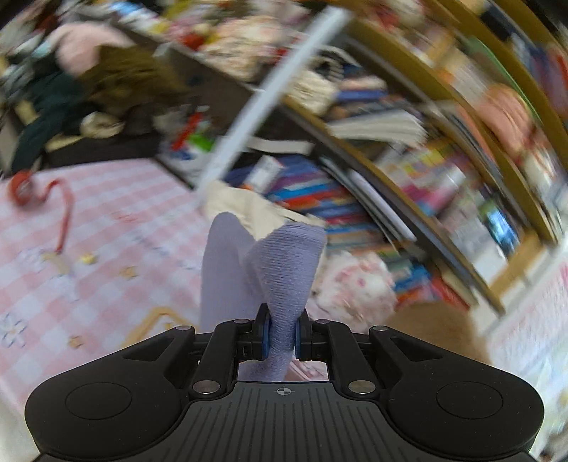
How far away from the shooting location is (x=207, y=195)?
22.95 inches

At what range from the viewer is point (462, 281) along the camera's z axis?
67.2 cm

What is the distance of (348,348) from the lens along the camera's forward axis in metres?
0.080

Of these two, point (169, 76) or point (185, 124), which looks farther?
point (185, 124)

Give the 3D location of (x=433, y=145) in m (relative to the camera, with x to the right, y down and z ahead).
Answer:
(0.384, -0.258, 0.574)

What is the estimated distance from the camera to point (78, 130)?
40.6cm

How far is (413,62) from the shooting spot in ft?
1.543

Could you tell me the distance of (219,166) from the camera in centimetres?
60.3

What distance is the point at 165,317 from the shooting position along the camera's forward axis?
313 millimetres

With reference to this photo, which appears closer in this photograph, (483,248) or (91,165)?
(91,165)

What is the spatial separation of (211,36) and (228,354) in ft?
2.398

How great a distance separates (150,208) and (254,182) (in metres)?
0.259

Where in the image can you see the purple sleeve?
(284, 270)

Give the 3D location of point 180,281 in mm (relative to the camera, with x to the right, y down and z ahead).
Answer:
(-160, 56, 382)

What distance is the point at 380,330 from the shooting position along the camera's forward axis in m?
0.091

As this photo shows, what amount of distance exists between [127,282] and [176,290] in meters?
0.077

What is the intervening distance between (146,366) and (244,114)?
0.594m

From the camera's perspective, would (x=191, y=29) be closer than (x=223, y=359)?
No
